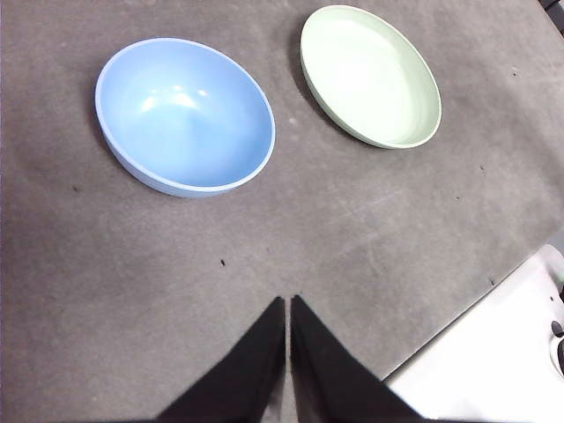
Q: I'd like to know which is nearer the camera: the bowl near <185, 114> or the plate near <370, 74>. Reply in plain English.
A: I'd say the bowl.
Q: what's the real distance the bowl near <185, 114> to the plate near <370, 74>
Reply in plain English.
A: Straight line: 26.1 cm.
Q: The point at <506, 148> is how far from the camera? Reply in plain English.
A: Depth: 58.8 cm.
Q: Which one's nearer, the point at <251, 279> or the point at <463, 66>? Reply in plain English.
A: Closer: the point at <251, 279>
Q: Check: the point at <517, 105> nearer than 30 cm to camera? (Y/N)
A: N
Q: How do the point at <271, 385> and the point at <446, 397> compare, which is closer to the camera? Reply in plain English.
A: The point at <271, 385>, by the look of it.
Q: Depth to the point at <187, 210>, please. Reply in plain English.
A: I'd estimate 33.4 cm.
